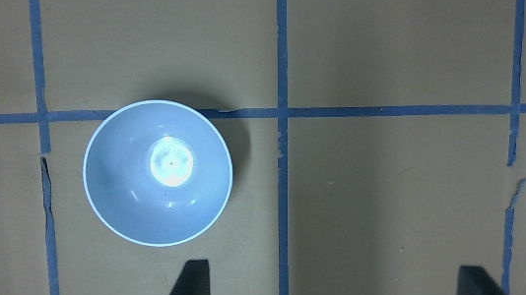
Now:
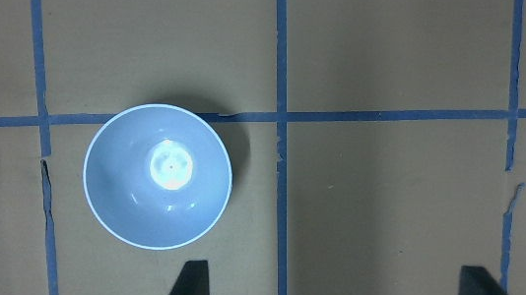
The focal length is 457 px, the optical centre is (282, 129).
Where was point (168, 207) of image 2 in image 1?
[169, 204]
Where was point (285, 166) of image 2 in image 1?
[286, 162]
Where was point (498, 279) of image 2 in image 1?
[500, 276]
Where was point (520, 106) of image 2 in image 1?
[522, 101]
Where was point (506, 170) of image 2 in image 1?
[508, 165]
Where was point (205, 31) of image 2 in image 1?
[205, 27]
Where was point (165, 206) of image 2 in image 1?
[166, 202]
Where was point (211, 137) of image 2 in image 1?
[211, 133]
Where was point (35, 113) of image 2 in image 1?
[35, 110]
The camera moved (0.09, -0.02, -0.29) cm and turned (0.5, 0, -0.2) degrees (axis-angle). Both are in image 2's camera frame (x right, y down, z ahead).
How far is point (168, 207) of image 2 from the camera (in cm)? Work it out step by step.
Same point in image 1: (169, 204)
Lens distortion: small
Without the rotation = (169, 204) rotated by (-0.5, 0, 0.2) degrees = (169, 208)
Parallax in x = 169 - 168 = 1 px, too small to triangulate
Depth by eye ≈ 46.6 cm
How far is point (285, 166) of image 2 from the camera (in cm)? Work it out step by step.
Same point in image 1: (286, 162)
Lens distortion: small
Without the rotation = (286, 162) rotated by (-0.5, 0, 0.2) degrees = (286, 166)
Parallax in x = 286 - 285 = 1 px, too small to triangulate
Depth by eye ≈ 47.8 cm
